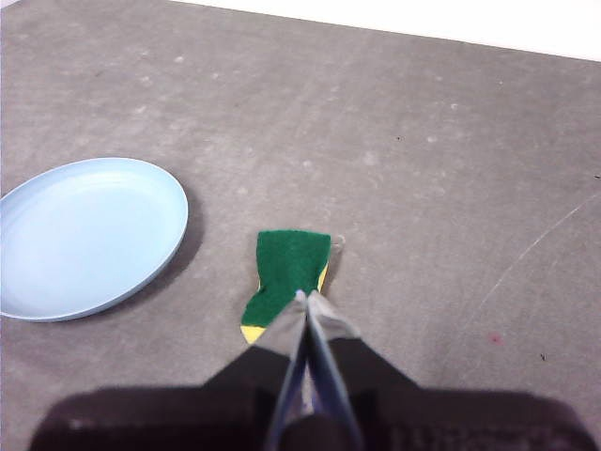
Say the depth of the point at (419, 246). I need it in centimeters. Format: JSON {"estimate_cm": 42}
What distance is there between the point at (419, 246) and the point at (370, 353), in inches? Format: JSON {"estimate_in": 13}
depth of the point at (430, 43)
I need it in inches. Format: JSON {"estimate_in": 27}
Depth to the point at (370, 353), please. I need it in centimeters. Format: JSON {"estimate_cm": 9}
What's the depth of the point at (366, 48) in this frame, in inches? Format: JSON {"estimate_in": 27}
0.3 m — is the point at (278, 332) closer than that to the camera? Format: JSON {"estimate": true}
